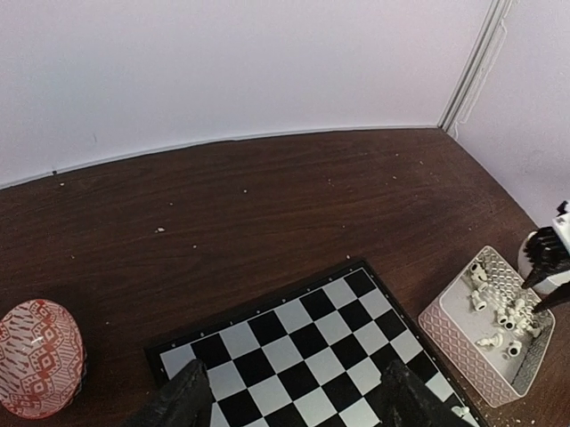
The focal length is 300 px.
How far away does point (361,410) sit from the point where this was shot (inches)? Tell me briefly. That's 9.8 inches.
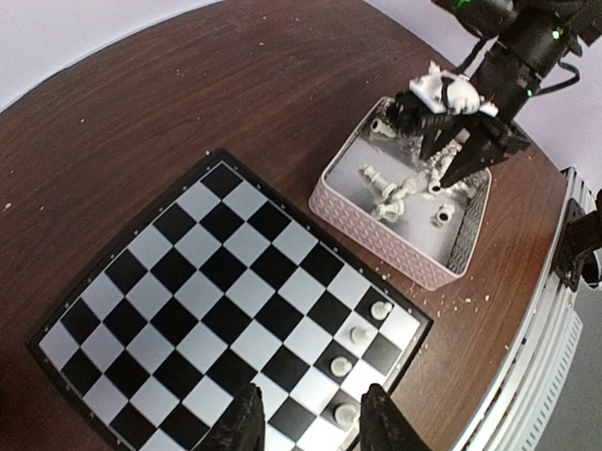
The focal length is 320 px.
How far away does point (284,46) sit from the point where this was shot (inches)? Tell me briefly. That's 16.8 inches.
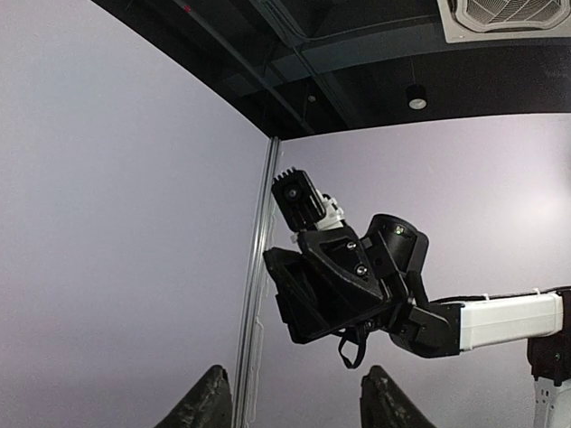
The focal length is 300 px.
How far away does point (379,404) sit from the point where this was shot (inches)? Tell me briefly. That's 2.6 inches.
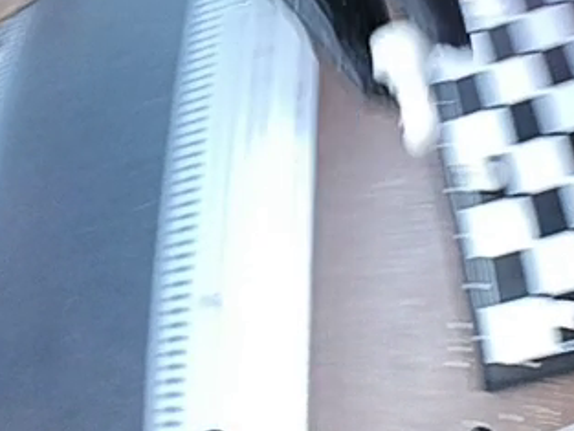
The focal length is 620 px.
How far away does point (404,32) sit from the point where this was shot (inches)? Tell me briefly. That's 5.3 inches.
